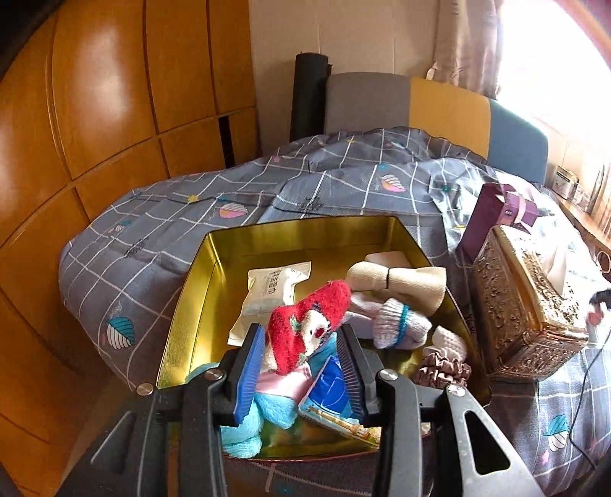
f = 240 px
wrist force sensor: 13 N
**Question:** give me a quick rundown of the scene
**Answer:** A shiny gold tray full of rolled socks and a few packets sits on a bed with a grey checked cover. An ornate tissue box and a purple box are on the right, and there's curved wood panelling on the left. Two black gripper jaws reach in from the bottom.

**Question:** Looking at this photo, what's the depth of the gold tin at <199, 291> (mm)? Reply in plain English.
**Answer:** 276 millimeters, roughly.

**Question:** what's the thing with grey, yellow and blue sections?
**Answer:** the bed's headboard

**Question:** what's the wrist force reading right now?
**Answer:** The wrist force sensor reads 13 N.

**Question:** Camera distance of the surface at <103, 300> (mm)? Reply in plain English.
**Answer:** The surface at <103, 300> sits about 289 millimeters away.

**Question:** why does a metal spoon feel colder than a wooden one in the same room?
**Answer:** Metal conducts heat away from your hand faster than wood does, so it feels colder at the same temperature.

**Question:** What's the range from the camera to the red sock at <306, 325> (mm)? Reply in plain English.
**Answer:** 174 millimeters.

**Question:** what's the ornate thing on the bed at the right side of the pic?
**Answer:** a tissue box

**Question:** Which of the surface at <182, 294> or the surface at <285, 425> is the shorter distance from the camera? Reply in plain English.
**Answer:** That would be the surface at <285, 425>.

